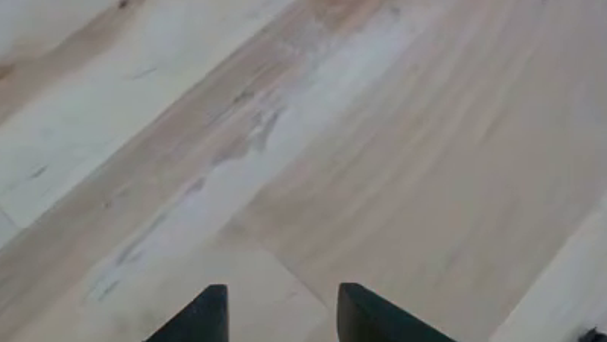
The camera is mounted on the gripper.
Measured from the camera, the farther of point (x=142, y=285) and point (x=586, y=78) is point (x=586, y=78).
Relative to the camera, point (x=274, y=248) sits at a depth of 177 mm.
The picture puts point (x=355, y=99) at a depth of 203 mm.
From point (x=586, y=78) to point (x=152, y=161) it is 181 mm.
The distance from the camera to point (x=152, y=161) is 179 mm.
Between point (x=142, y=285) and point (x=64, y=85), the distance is 84 mm.
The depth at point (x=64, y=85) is 184 mm.
